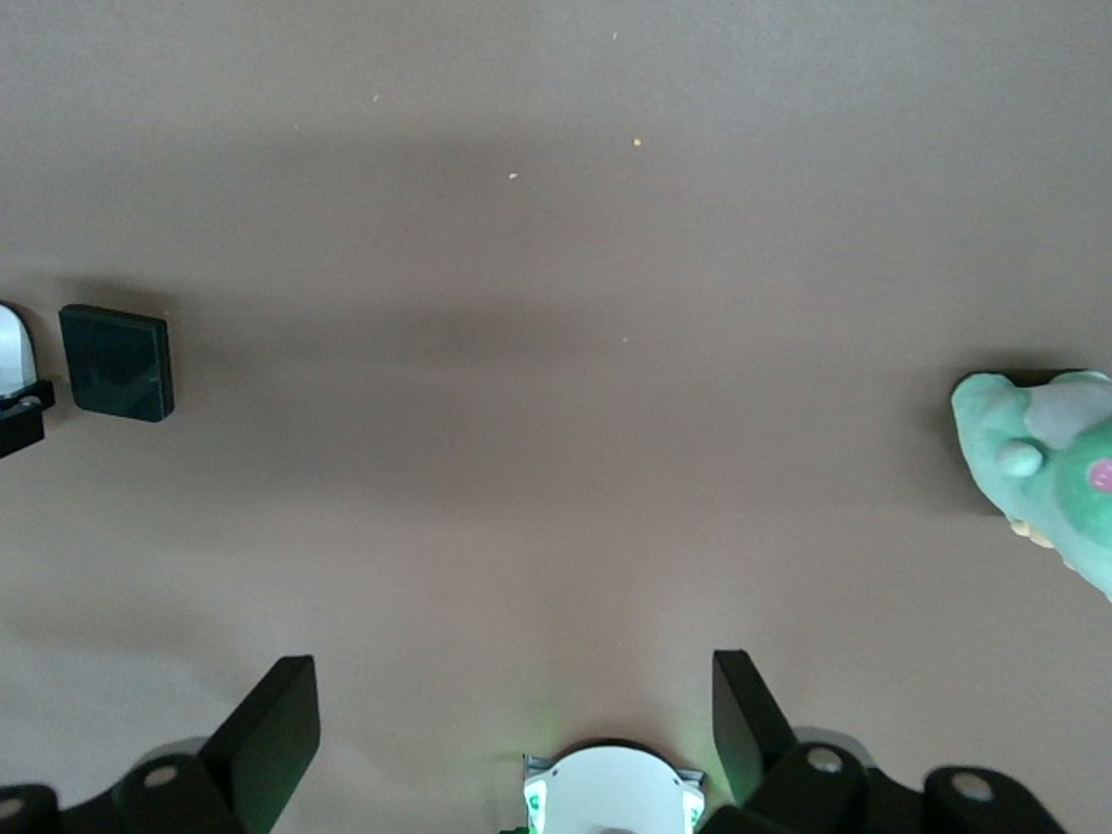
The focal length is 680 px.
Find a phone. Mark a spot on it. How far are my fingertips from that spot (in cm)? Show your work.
Where the fingertips would meet: at (515, 664), depth ≈ 16.4 cm
Phone: at (117, 362), depth ≈ 50.6 cm
Forward = object depth − fingertip depth = 50.6 − 16.4 = 34.2 cm
Right of the fingertips ≈ -32.5 cm
Down from the fingertips ≈ -10.3 cm
Distance = √(forward² + right² + down²) = √(34.2² + (-32.5)² + (-10.3)²) = 48.3 cm
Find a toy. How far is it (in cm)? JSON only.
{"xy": [1050, 471], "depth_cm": 40.0}
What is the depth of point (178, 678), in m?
0.683
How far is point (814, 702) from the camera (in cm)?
63.8
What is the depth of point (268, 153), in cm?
44.7
